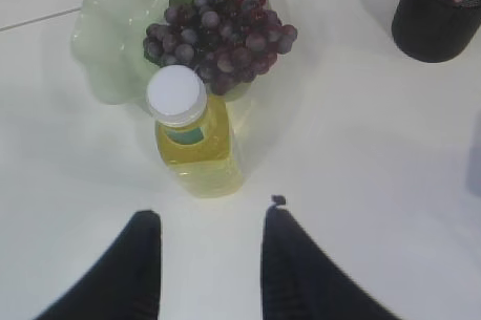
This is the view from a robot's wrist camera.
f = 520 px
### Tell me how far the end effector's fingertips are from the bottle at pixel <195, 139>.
Looks like 0.272 m.

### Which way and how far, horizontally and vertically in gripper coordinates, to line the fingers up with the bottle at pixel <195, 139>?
Go 0.008 m to the left and 0.085 m down.

